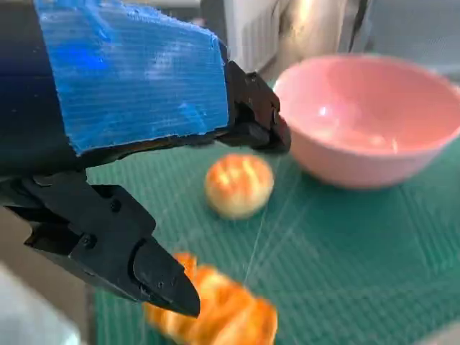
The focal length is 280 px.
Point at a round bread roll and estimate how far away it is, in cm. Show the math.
Location: (238, 186)
Edges: (205, 186), (272, 186)
Size in the image = 272 − 205 = 67 px
Real size ≈ 7.5 cm
Distance = focal length × real size ÷ size in the image = 280 × 7.5 ÷ 67 = 31.3 cm
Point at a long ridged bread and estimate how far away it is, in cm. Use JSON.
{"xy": [215, 309], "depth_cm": 20.4}
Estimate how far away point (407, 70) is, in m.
0.349
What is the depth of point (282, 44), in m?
2.442
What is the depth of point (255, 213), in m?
0.321
